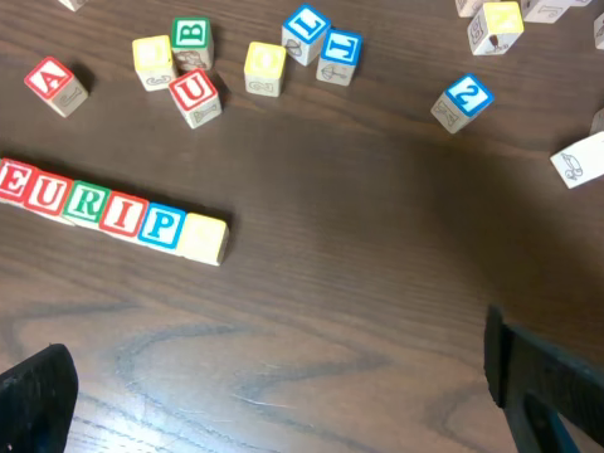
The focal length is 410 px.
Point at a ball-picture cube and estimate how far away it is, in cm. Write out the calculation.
Location: (467, 98)
Opposite edges: (448, 88), (474, 117)
Apparent span = √((474 - 448)² + (117 - 88)²) = 39 px
True span ≈ 3.1 cm
Distance from the camera = focal length · true span / apparent span = 410 · 3.1 / 39 = 32.6 cm
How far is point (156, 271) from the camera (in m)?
0.319
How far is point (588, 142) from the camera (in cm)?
31.6
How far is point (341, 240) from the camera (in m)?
0.325
